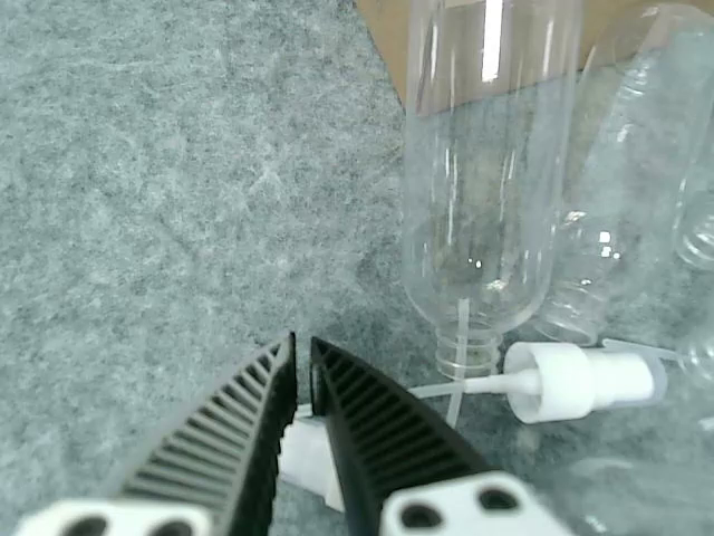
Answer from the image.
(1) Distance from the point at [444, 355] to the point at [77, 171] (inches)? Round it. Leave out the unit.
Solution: 5
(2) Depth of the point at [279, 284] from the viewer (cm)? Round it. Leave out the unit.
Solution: 15
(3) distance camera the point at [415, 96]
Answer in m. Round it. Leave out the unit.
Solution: 0.16
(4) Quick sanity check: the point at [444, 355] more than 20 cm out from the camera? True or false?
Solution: False
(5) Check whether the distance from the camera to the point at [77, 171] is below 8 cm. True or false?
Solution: False
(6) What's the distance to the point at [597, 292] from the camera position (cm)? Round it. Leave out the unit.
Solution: 15
